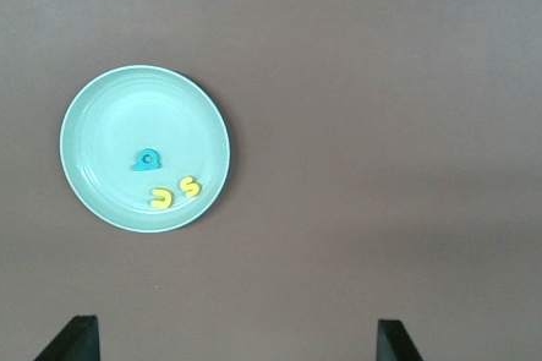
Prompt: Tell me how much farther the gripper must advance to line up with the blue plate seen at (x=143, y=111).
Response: Approximately 16.2 inches.

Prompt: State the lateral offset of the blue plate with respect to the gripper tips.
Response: 5.5 inches to the left.

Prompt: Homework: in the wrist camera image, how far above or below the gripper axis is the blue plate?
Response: 2.6 inches up.

